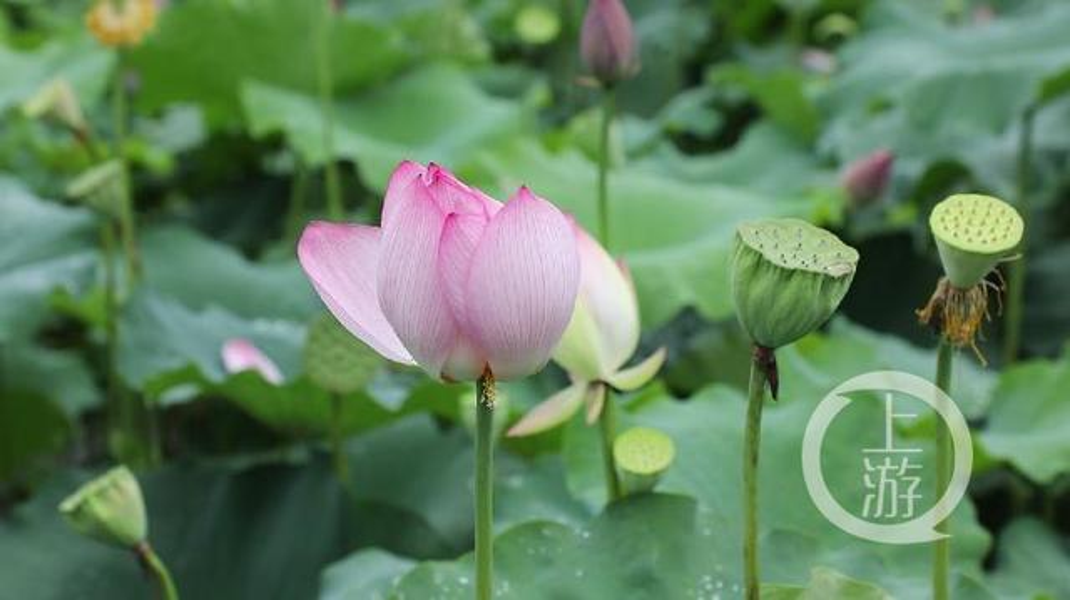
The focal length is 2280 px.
the green lotus seed pod seen at column 788, row 278 vs the spot at column 114, row 502 closest:
the green lotus seed pod seen at column 788, row 278
the pink lotus flower seen at column 448, row 276 distance from the green lotus seed pod seen at column 788, row 278:
0.21 meters
shallower of the pink lotus flower seen at column 448, row 276 and the spot at column 592, row 343:
the pink lotus flower seen at column 448, row 276
the spot at column 955, row 289 distance to camera:
1.46 meters
spatial distance the spot at column 114, row 502 to the spot at column 437, row 284:
0.47 meters
